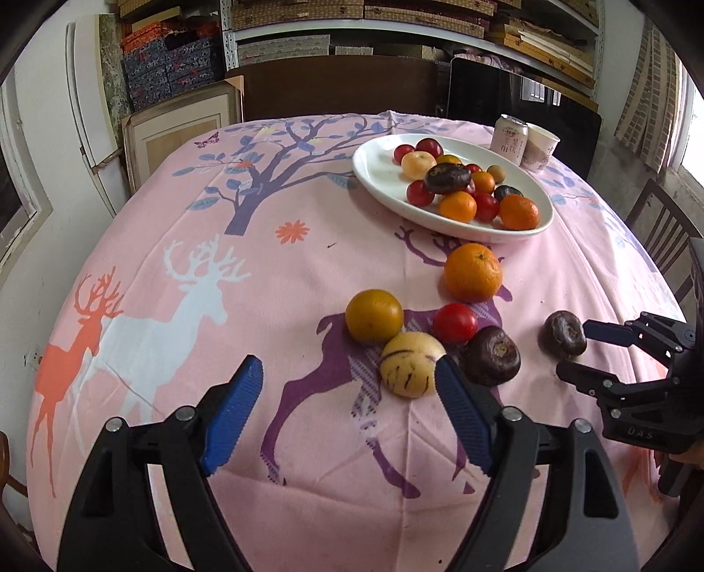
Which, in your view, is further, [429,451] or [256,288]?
[256,288]

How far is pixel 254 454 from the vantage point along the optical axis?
0.131 m

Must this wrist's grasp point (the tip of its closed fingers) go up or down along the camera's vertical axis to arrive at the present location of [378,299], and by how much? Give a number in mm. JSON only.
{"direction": "up", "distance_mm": 29}

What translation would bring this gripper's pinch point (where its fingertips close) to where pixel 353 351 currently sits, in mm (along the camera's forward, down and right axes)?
(49, 7, 3)

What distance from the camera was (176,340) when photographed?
175 mm

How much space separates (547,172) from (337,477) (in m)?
0.590

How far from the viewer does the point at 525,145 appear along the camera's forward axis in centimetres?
35.7

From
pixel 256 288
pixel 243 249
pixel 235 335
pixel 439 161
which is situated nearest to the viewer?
pixel 235 335

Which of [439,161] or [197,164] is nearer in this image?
[439,161]

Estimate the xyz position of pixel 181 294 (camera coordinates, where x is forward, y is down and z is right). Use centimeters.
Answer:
(20.2, 0.4, -14.4)

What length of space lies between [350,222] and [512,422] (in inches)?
9.03

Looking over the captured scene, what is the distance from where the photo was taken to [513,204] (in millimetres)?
225

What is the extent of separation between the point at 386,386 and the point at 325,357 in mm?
44

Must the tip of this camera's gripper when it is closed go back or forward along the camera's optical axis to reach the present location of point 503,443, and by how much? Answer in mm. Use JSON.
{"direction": "back", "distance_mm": 68}

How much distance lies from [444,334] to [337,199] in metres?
0.192

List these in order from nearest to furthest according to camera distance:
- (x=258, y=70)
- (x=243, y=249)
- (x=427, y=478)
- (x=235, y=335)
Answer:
1. (x=427, y=478)
2. (x=235, y=335)
3. (x=243, y=249)
4. (x=258, y=70)

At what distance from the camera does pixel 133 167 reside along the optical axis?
35.50 inches

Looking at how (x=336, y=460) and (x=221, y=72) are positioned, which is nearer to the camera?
(x=336, y=460)

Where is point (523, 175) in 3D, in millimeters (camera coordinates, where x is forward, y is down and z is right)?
(308, -167, 255)

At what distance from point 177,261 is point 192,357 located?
0.111m

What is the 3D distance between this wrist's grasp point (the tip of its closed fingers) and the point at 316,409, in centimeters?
4.8

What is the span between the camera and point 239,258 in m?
0.232

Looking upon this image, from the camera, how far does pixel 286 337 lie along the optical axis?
0.184m

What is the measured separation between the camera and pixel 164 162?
403 mm

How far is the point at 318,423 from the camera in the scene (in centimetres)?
14.7

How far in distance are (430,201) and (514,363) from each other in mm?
179

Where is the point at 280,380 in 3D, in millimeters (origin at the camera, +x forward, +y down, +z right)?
(164, 58, -44)
